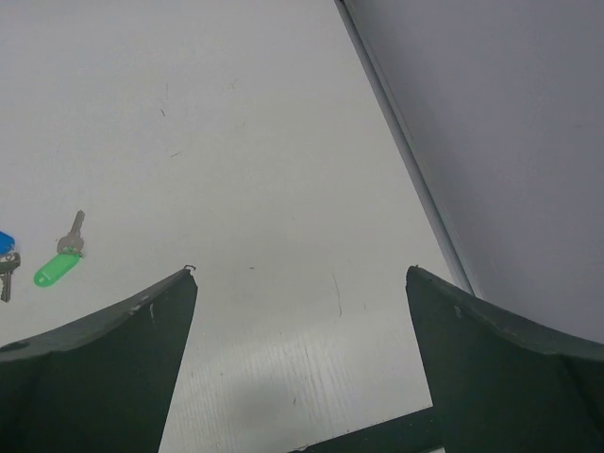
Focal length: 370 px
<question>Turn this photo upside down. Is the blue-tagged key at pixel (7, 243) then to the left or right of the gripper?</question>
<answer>Right</answer>
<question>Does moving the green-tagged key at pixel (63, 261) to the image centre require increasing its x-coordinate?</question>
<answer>Yes</answer>
